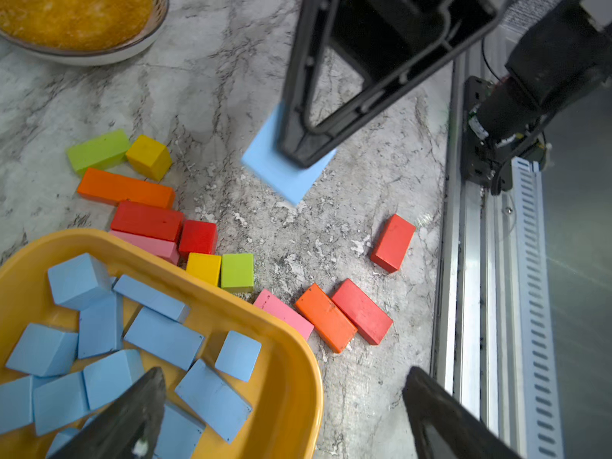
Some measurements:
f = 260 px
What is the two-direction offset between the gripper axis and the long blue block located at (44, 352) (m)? Go 0.17 m to the left and 0.07 m down.
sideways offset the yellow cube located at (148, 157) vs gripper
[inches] I'd say 5 in to the left.
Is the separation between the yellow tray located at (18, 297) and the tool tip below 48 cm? Yes
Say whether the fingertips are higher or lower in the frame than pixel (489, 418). In the frame, the fingertips appear higher than pixel (489, 418).
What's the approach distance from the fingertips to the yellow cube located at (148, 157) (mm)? Still 202 mm.
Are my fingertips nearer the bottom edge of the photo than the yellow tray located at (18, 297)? Yes.
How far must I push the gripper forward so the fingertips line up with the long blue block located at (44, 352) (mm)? About 69 mm, forward only.
